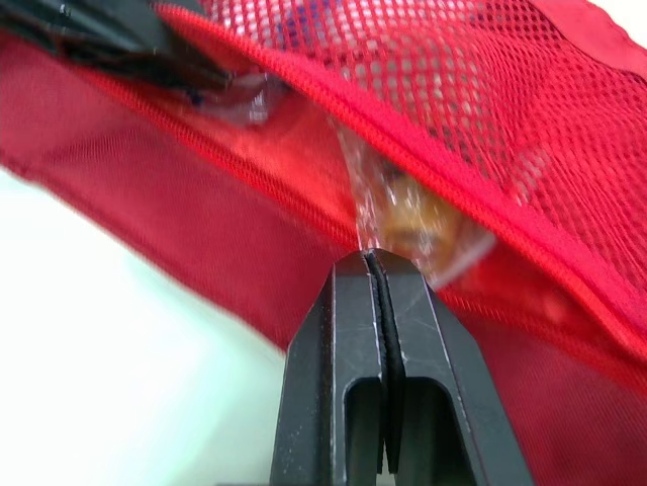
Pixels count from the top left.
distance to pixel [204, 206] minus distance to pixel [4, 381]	0.024 meters
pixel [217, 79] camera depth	0.109 meters
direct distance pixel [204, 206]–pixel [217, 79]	0.035 meters
